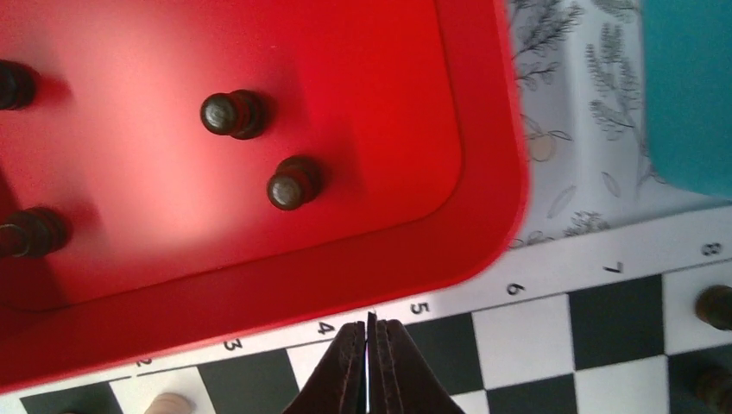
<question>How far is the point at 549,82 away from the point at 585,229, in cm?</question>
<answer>6</answer>
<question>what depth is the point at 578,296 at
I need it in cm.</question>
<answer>14</answer>
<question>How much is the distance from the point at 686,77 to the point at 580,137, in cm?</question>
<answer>3</answer>
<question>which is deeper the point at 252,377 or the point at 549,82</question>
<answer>point at 252,377</answer>
